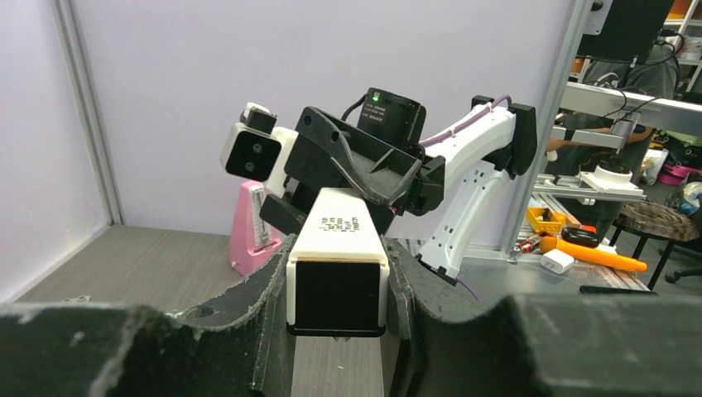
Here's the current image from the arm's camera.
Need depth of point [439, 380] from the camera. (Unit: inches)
2.4 in
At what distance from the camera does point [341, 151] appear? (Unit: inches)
9.7 in
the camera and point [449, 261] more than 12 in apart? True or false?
true
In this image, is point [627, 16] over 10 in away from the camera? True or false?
true
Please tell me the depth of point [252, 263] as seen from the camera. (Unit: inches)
29.0 in
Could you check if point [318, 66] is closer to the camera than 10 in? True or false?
false
